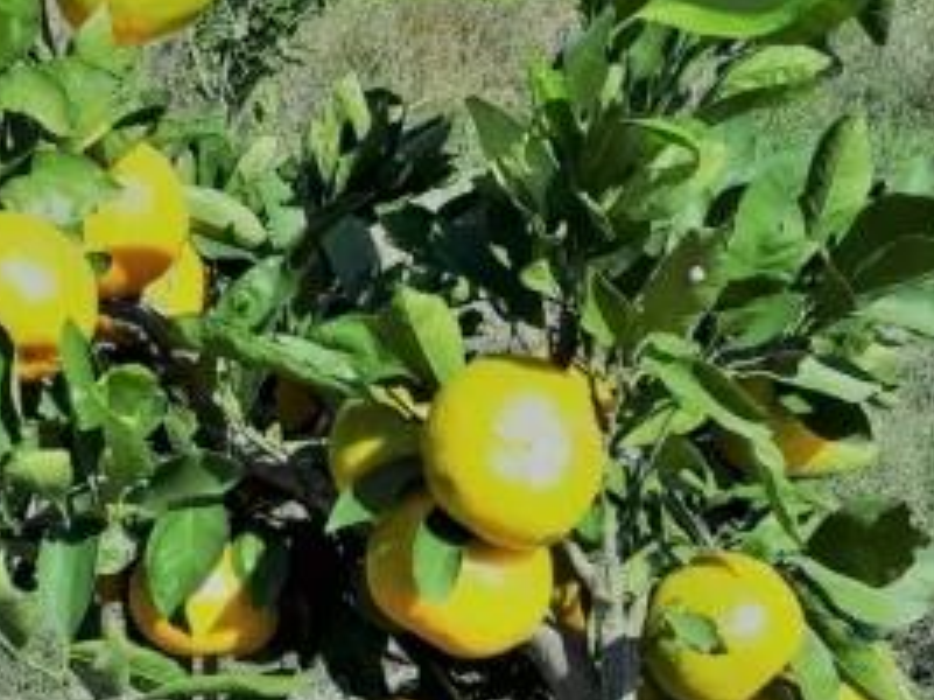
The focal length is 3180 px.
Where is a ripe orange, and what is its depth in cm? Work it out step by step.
Position in the image: (515, 449)
Endpoints: (494, 358), (536, 544)
Apparent size = sqrt((536 - 494)^2 + (544 - 358)^2) = 191 px
True size ≈ 7.4 cm
Distance = focal length * true size / apparent size = 3180 * 7.4 / 191 = 123.2 cm
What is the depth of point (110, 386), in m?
1.262
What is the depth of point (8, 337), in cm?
123.6
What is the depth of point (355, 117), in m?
1.370
